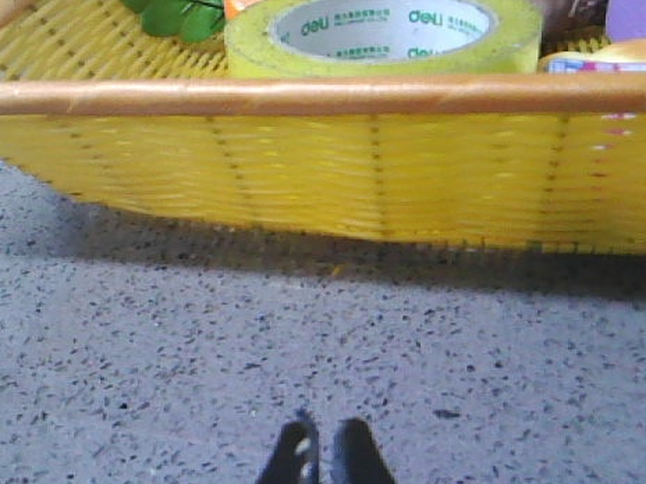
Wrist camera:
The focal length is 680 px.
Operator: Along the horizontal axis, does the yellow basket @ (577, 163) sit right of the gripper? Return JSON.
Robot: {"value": true}
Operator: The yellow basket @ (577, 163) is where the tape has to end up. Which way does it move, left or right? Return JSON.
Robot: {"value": "right"}
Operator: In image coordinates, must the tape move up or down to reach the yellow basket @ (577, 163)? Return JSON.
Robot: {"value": "down"}
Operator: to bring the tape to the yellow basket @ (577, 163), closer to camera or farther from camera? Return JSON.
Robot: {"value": "closer"}
